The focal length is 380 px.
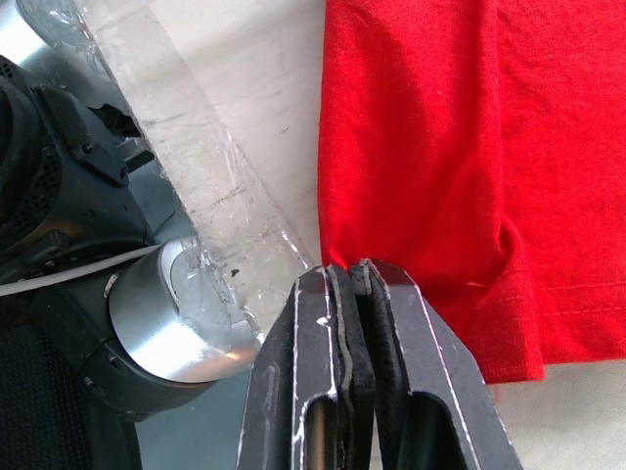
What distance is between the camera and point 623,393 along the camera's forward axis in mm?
97

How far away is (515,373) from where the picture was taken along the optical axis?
8.5cm

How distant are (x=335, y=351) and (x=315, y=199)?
0.062 m

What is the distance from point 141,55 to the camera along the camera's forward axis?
5.26 inches

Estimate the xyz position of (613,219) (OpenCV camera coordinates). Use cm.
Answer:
(7.9, -0.3, 9.8)

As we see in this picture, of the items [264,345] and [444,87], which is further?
[444,87]

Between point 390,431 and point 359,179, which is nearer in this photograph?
point 390,431

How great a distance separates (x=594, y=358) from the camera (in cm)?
9.1

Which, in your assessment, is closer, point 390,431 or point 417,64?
point 390,431

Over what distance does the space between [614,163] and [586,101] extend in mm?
21

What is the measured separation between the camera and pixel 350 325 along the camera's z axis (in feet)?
0.232

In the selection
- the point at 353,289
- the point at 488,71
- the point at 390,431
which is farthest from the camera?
the point at 488,71

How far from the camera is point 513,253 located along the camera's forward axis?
9.3 centimetres

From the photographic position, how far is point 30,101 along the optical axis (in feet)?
0.637

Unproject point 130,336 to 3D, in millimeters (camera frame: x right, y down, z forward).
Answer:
(-102, 58, 212)

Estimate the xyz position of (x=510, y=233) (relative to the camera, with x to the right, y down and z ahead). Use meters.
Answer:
(0.050, 0.000, 0.095)

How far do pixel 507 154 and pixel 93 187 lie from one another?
0.217 meters

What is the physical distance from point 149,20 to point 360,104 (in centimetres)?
8.8

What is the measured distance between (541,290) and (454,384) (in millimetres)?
48

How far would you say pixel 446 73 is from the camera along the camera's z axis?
109 mm

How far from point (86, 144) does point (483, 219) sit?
0.700 feet

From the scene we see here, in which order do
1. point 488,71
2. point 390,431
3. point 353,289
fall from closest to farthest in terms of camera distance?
1. point 390,431
2. point 353,289
3. point 488,71

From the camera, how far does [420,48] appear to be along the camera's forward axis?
10.9 centimetres
